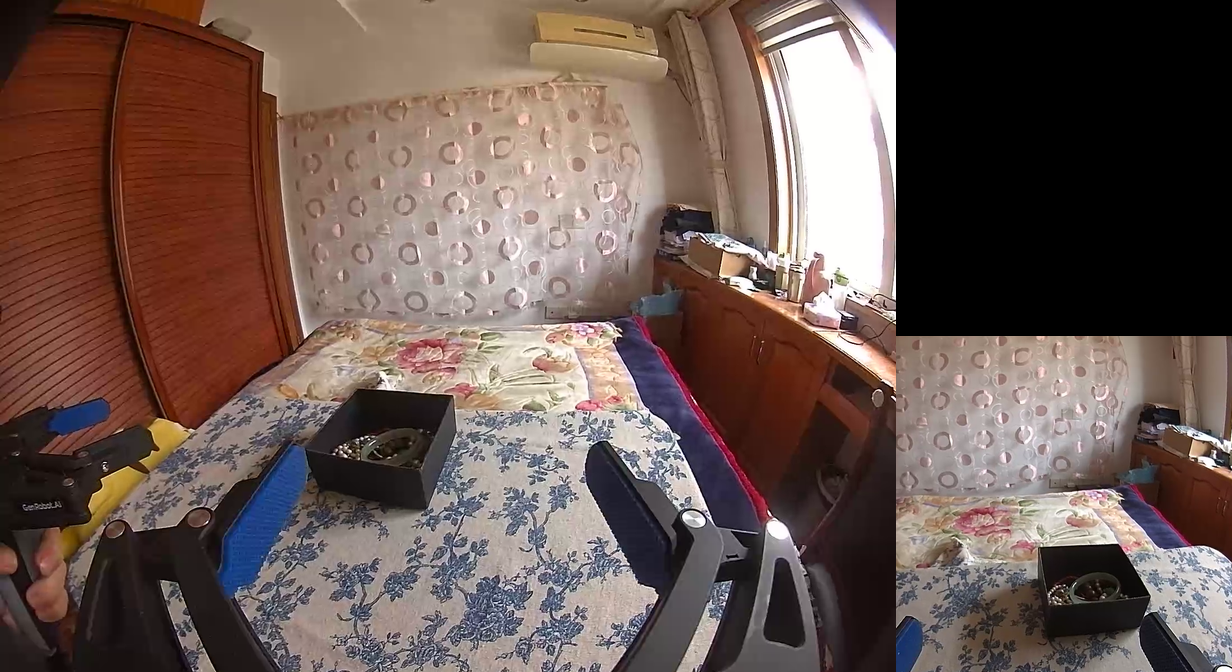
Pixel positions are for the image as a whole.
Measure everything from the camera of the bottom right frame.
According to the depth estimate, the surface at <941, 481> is 6.7 ft from the camera.
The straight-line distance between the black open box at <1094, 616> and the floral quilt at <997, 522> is 3.2 ft.
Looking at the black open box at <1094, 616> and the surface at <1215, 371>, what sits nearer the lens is the black open box at <1094, 616>.
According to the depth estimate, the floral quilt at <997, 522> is 4.0 ft from the camera.
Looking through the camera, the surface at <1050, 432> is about 7.1 ft away.
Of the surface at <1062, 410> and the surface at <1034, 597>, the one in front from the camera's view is the surface at <1034, 597>.
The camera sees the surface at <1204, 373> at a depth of 6.1 ft.
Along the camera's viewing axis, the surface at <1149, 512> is 4.6 ft out.
